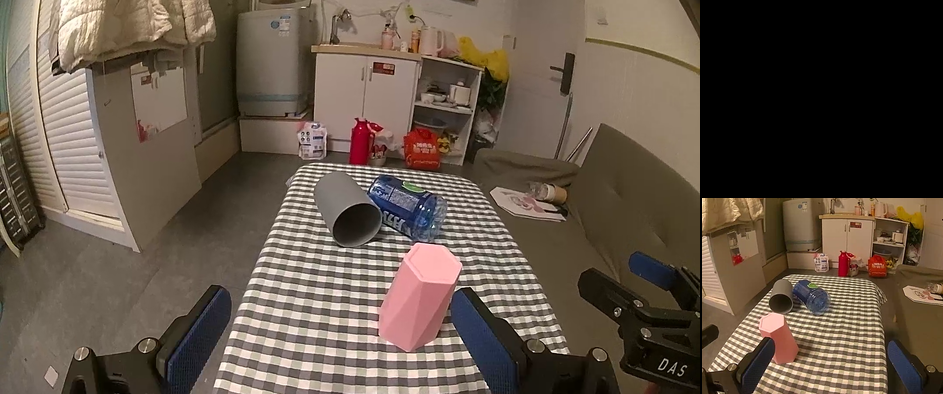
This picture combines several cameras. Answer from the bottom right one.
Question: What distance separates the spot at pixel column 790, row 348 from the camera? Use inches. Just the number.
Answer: 9.7

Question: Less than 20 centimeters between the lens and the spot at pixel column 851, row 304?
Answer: No.

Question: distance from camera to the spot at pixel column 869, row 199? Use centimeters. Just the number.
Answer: 163.7

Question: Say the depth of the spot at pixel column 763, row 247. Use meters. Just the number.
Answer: 1.529

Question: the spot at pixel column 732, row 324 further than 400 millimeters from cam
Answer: Yes.

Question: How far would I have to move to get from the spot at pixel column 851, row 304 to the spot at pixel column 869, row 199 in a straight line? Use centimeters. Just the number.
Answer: 205.8

